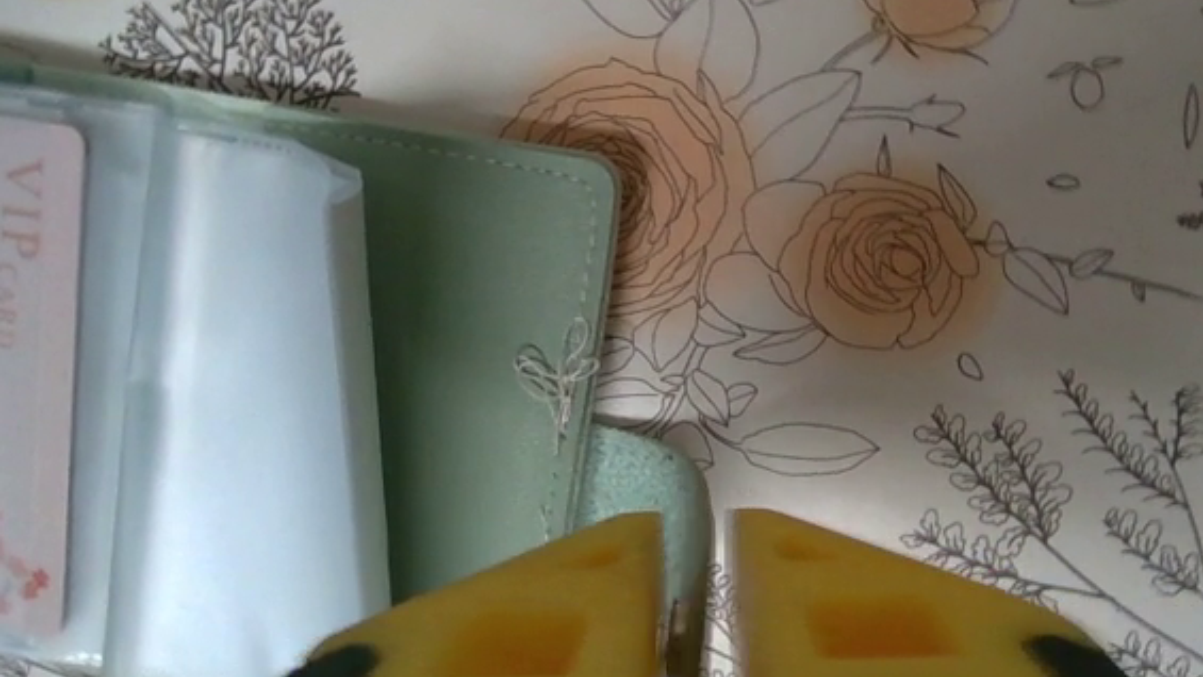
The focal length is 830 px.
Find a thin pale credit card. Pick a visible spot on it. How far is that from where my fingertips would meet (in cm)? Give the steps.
Where the fingertips would meet: pixel (698, 548), depth ≈ 9.3 cm
Thin pale credit card: pixel (39, 152), depth ≈ 12.8 cm
Ahead = object depth - fingertip depth = 12.8 - 9.3 = 3.5 cm
Right of the fingertips ≈ -10.2 cm
Down from the fingertips ≈ -4.8 cm
Straight-line distance = sqrt(ahead^2 + right^2 + down^2) = sqrt(3.5^2 + (-10.2)^2 + (-4.8)^2) = 11.8 cm
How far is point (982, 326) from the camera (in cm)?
12.2
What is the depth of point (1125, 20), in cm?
11.6
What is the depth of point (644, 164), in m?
0.127
